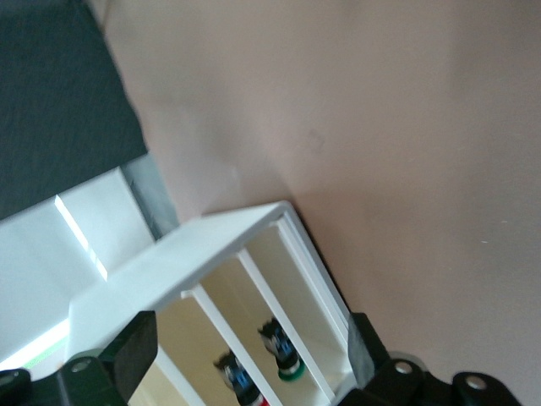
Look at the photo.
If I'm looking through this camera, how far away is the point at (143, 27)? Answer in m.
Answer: That's 0.482 m.
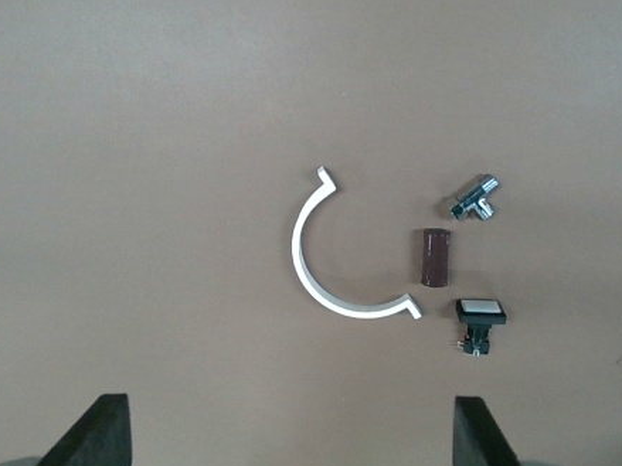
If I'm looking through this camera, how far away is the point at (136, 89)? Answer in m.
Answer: That's 0.608 m.
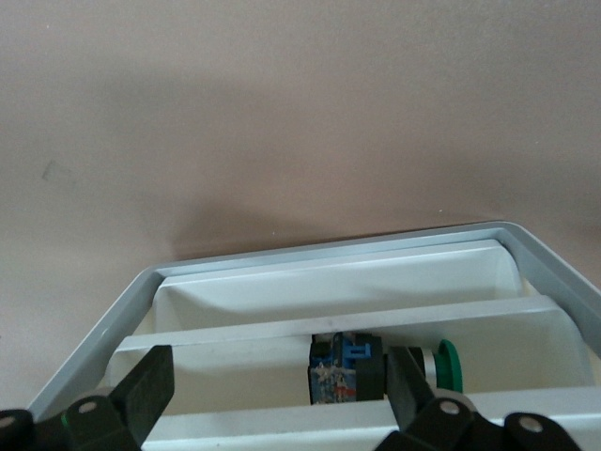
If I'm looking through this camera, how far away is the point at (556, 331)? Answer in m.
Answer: That's 0.184 m.
